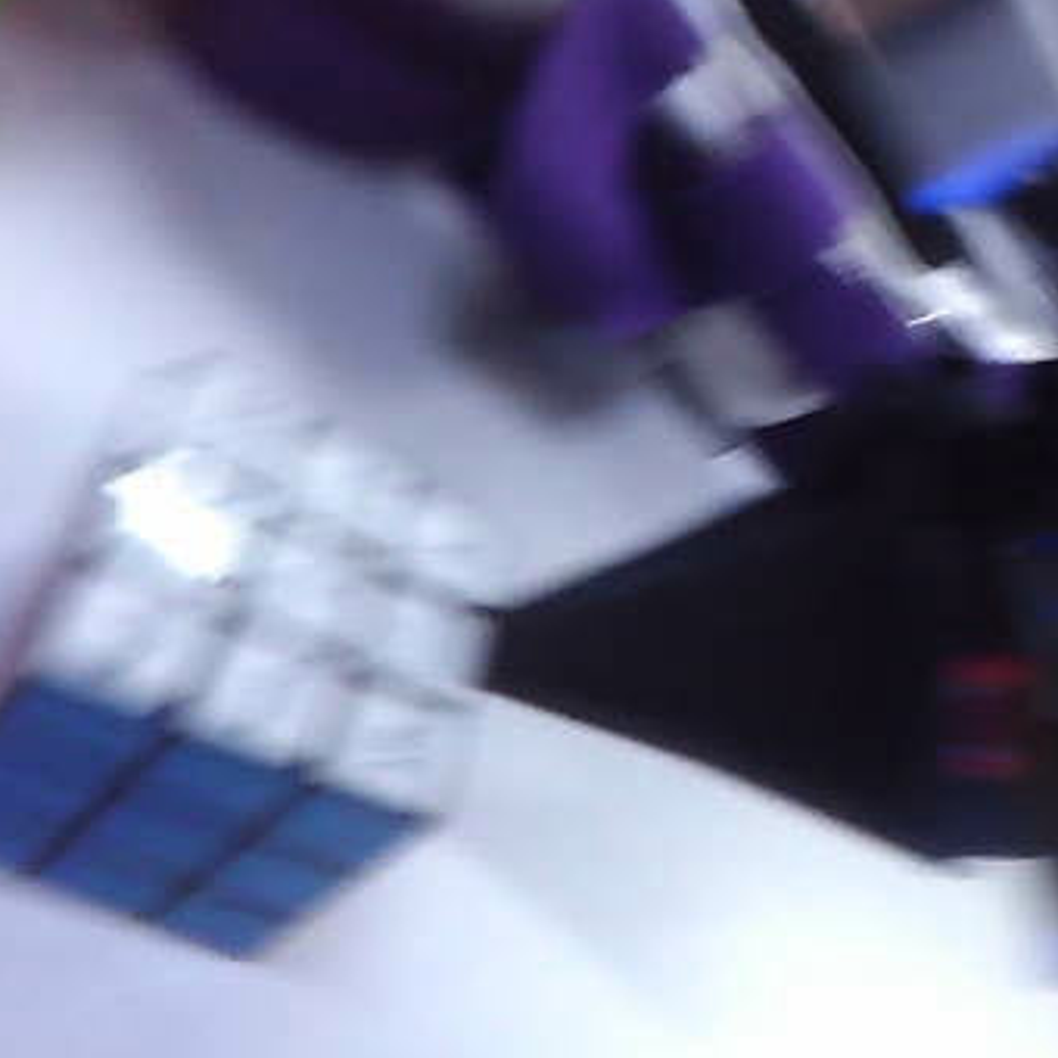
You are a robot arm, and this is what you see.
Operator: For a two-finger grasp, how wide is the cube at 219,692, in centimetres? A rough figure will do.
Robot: 6
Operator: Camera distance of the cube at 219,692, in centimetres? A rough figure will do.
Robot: 18
